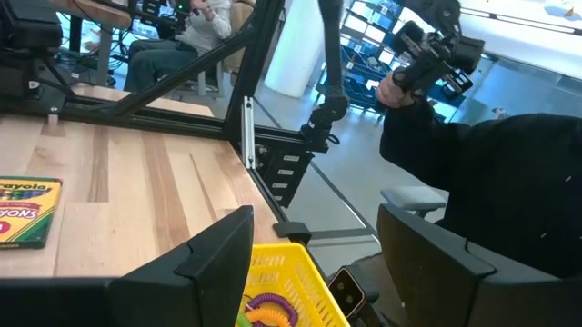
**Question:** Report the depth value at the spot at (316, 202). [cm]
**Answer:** 230.0 cm

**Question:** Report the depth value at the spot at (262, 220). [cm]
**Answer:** 45.6 cm

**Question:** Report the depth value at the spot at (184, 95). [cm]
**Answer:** 225.2 cm

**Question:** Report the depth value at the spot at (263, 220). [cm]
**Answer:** 45.6 cm

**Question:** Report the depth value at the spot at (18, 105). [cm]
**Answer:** 44.7 cm

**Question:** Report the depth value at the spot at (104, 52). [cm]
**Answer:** 173.0 cm

